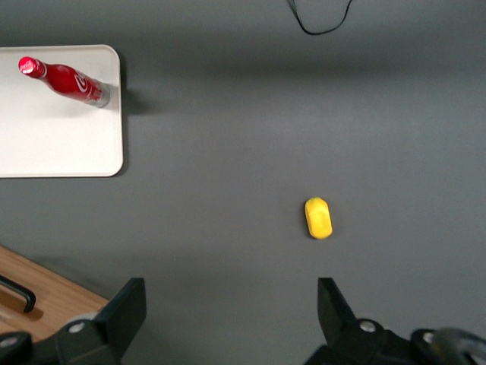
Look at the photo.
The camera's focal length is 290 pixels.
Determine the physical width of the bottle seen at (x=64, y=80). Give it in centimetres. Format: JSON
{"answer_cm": 4.9}
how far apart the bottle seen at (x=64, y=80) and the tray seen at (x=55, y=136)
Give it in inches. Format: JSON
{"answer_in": 7.4}
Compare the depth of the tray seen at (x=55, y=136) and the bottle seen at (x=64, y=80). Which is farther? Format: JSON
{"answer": "tray"}
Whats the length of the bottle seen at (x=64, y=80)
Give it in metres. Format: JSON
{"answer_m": 0.175}
